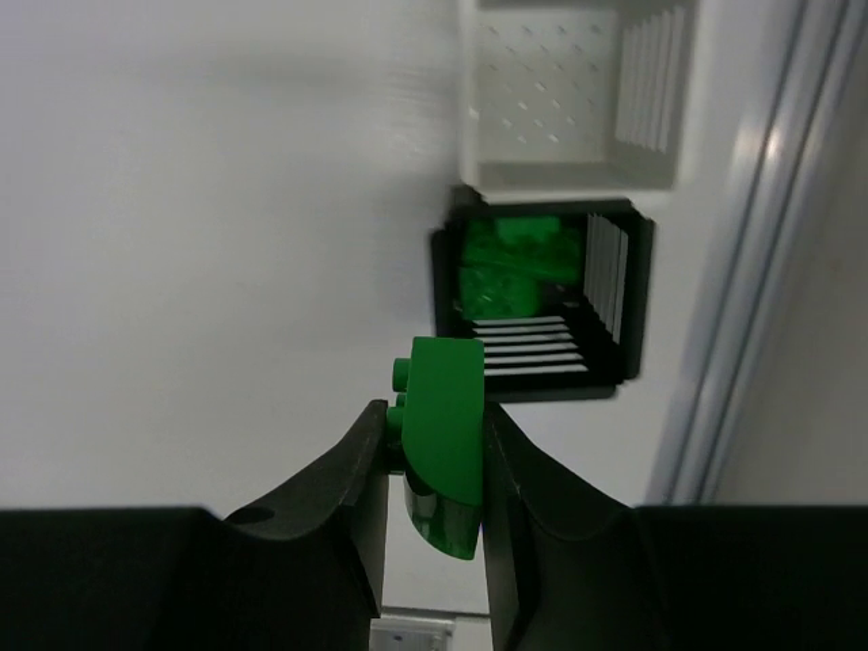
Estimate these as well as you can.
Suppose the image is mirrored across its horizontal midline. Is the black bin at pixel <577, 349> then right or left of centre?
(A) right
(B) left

A

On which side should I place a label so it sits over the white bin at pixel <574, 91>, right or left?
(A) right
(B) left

A

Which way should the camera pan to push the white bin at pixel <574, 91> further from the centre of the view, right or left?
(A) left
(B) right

A

